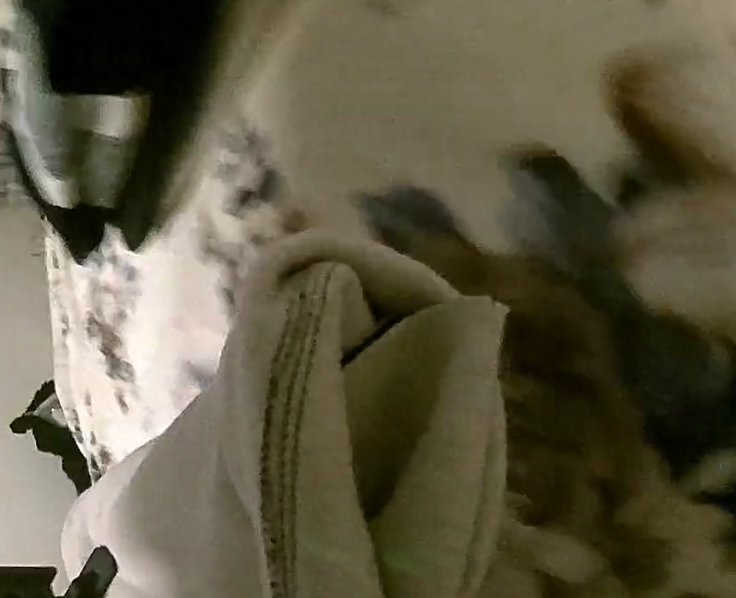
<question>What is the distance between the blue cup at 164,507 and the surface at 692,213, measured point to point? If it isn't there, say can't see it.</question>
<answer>can't see it</answer>
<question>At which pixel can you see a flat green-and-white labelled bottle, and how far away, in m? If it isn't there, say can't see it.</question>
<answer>can't see it</answer>
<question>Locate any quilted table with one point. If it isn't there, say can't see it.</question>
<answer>can't see it</answer>
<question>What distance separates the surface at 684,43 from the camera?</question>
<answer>~0.135 metres.</answer>
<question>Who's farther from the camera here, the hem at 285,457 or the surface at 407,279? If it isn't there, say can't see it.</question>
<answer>The surface at 407,279.</answer>
